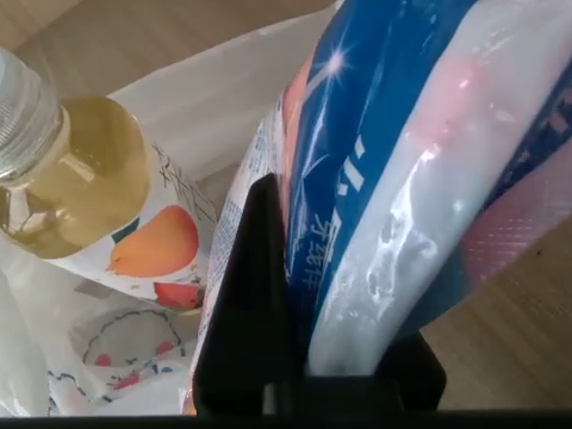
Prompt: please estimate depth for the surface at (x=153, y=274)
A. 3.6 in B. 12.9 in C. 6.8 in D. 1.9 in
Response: C

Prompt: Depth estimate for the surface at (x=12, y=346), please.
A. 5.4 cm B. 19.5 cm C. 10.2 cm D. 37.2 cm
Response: B

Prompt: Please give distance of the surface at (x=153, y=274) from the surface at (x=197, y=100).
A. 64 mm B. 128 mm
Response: B

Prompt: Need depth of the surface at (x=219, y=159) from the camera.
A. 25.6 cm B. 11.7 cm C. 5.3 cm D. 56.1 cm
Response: A

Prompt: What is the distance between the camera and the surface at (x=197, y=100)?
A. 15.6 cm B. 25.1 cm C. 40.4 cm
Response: B

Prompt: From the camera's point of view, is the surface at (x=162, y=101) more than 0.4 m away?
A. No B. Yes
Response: A

